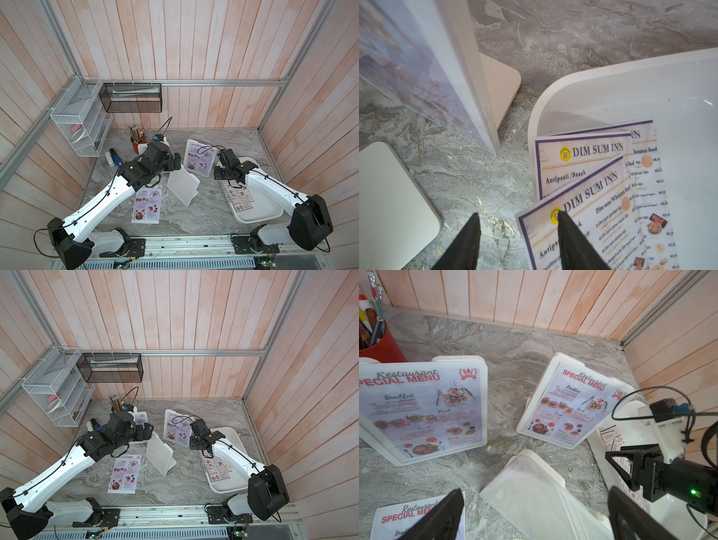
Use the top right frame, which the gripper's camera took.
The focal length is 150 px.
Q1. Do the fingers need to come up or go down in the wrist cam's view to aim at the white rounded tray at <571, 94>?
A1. up

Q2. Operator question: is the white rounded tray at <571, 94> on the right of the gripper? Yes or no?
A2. yes

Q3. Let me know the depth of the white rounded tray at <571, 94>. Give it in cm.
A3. 14.4

